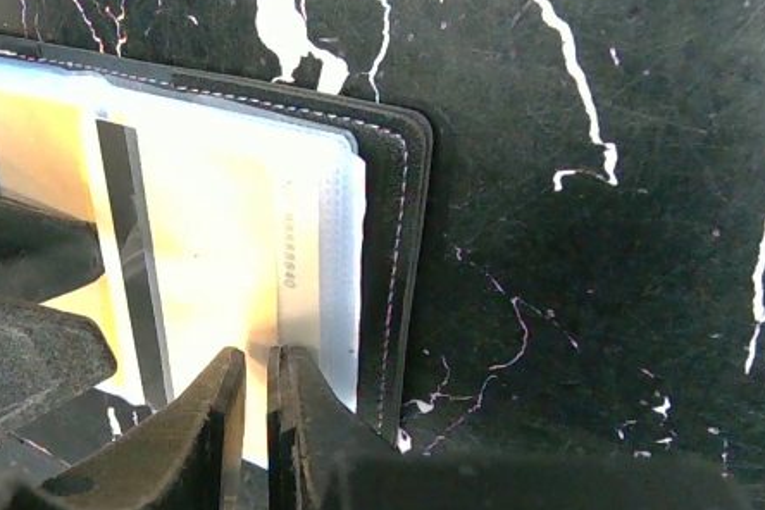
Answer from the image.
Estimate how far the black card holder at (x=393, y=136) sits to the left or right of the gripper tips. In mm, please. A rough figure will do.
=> 26 right
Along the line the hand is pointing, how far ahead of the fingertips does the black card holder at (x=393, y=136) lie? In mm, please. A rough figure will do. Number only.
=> 16
